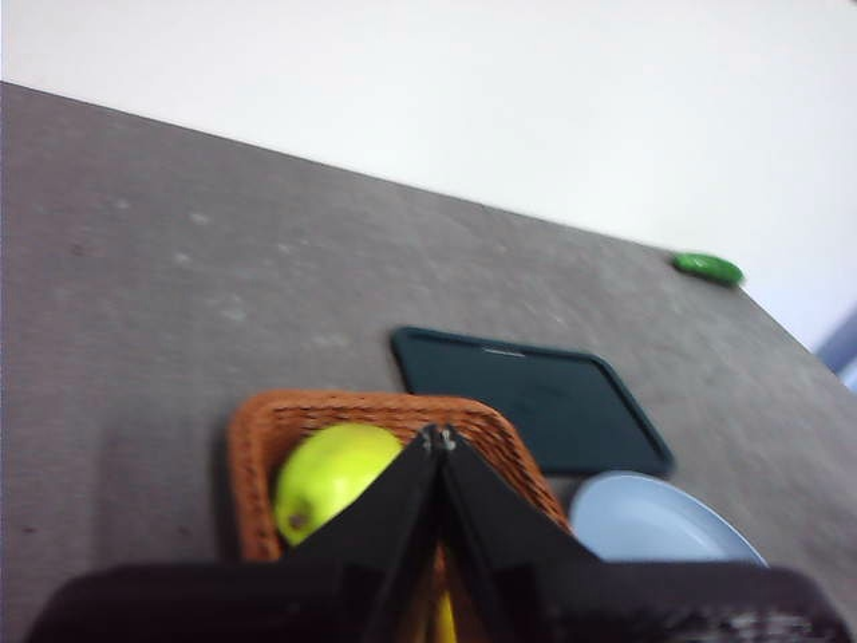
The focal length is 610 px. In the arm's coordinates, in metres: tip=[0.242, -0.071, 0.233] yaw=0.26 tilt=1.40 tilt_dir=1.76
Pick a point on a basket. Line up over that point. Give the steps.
Basket: pixel (390, 414)
Where the gripper would land: below the image
Offset right in the image ≈ 0.037 m
Offset up in the image ≈ 0.210 m
Image right, in the arm's axes = (cos(yaw), sin(yaw)) = (cos(0.26), sin(0.26)) = (0.966, 0.257)
Image up, in the arm's axes = (-sin(yaw), cos(yaw)) = (-0.257, 0.966)
Move = offset right × image right + offset up × image up = 0.037 × (0.966, 0.257) + 0.210 × (-0.257, 0.966) = (-0.018, 0.212) m
Goal = tip + move = (0.242, -0.071) + (-0.018, 0.212) = (0.224, 0.141) m
Length of the move = √((-0.018)² + 0.212²) = 0.213 m
Lined up to begin with (within 0.02 m)? 0.213 ≥ 0.02, so no
